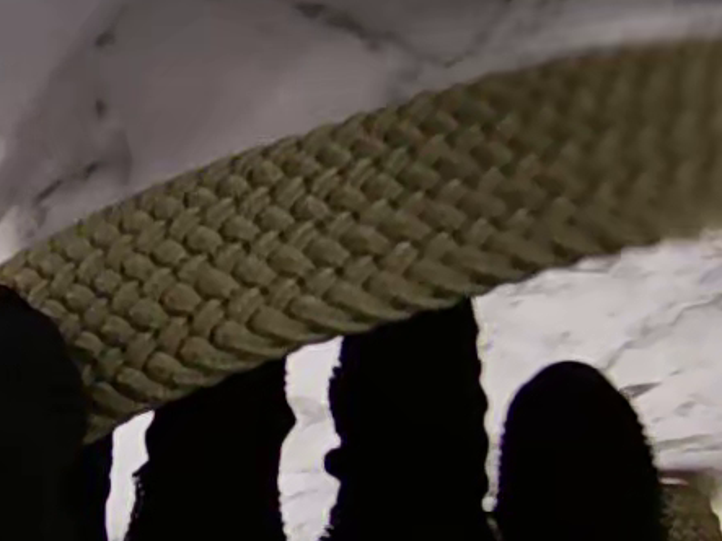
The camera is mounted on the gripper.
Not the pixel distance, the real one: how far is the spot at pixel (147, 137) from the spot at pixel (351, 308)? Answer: 43 millimetres
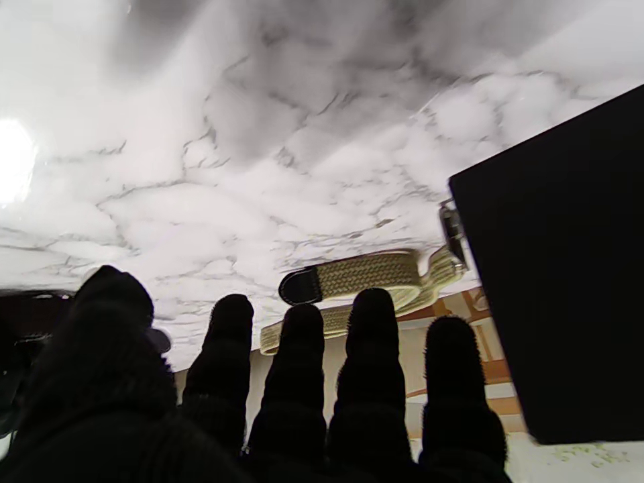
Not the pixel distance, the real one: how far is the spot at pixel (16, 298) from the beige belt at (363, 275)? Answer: 299 millimetres
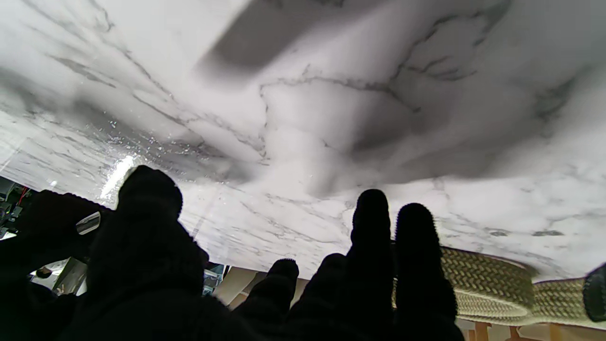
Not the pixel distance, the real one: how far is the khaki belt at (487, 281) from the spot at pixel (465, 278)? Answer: 15 millimetres
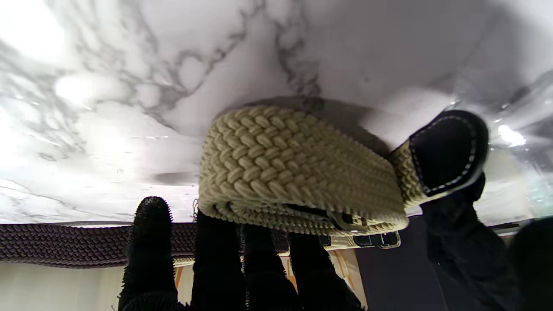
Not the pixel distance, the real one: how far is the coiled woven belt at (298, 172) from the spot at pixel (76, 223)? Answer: 238 millimetres
